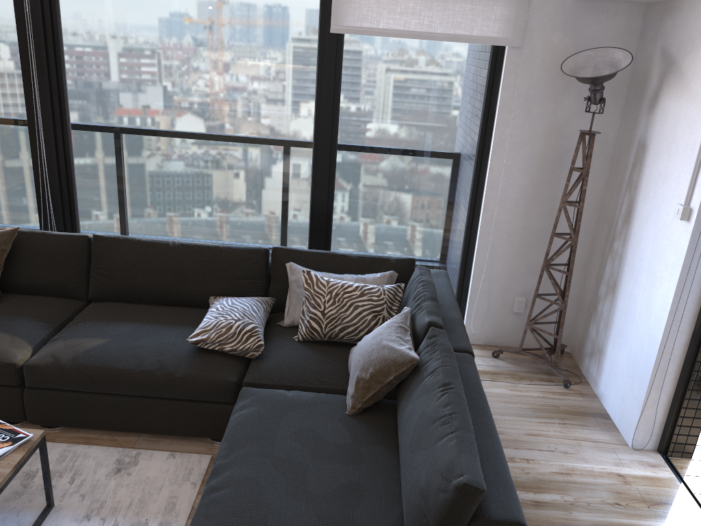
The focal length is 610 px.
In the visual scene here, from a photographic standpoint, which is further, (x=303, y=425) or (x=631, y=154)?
(x=631, y=154)

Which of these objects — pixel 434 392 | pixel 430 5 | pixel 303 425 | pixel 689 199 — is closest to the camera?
pixel 434 392

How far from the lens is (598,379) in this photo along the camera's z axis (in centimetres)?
341

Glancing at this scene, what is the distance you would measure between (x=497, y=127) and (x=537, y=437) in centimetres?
168

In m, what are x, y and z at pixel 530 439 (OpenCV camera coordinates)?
(0.89, 0.82, 2.98)

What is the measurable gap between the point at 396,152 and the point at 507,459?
180 centimetres

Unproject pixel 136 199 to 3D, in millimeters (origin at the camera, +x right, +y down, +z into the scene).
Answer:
(-1311, -445, 3720)

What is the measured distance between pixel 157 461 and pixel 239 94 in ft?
6.68

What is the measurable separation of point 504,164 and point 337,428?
192 cm

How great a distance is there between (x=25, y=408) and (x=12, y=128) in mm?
1784

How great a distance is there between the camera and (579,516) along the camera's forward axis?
2503 mm

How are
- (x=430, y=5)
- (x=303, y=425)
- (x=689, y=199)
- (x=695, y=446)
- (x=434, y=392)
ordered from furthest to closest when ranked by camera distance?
(x=430, y=5) → (x=695, y=446) → (x=689, y=199) → (x=303, y=425) → (x=434, y=392)

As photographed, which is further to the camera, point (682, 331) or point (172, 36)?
point (172, 36)

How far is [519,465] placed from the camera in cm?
279

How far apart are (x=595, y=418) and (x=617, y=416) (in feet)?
0.36

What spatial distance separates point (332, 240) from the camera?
3.77 m

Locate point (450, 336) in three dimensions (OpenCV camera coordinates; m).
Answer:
(0.44, 0.28, 2.66)

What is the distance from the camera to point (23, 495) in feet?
7.83

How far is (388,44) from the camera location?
11.0 feet

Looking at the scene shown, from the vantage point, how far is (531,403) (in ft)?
10.8

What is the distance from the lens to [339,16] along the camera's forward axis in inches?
127

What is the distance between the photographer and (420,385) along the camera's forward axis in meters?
2.23

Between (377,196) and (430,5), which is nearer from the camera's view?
(430,5)
